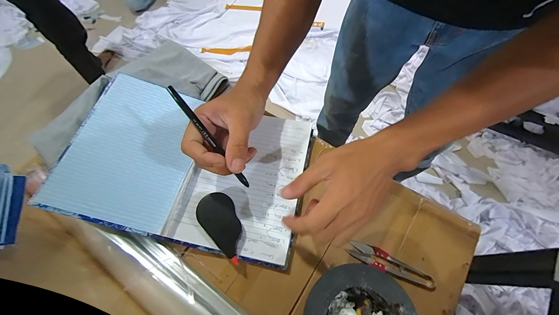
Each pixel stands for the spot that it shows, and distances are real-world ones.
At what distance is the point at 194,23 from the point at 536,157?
6.740 feet

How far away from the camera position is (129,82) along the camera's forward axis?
1.152ft

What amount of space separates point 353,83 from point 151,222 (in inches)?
22.25

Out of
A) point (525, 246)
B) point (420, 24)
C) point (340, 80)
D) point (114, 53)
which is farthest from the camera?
point (114, 53)

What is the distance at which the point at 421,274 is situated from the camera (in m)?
0.286

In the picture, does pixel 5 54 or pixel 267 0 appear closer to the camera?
pixel 267 0

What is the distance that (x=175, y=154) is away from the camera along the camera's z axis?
33.4 cm

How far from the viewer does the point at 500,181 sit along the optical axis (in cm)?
107.1

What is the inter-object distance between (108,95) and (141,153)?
100 millimetres

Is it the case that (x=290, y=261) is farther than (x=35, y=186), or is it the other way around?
(x=35, y=186)

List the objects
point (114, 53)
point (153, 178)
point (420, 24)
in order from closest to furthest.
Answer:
point (153, 178)
point (420, 24)
point (114, 53)

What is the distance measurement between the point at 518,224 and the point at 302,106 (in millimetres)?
1080

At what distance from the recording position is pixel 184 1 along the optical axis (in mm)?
1684

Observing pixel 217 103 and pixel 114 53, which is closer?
pixel 217 103

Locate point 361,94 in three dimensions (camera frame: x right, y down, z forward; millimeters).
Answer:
(225, -174, 651)

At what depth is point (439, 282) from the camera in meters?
0.283

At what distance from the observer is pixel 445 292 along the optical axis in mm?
277

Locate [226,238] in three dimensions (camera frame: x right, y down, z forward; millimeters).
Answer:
(-67, 102, 297)

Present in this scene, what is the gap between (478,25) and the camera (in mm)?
396

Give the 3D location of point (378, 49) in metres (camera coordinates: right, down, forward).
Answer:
(0.229, -0.249, 0.546)

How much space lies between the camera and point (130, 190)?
1.010 feet

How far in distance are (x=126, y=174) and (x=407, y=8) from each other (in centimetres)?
55.6

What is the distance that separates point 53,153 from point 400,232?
0.504 m
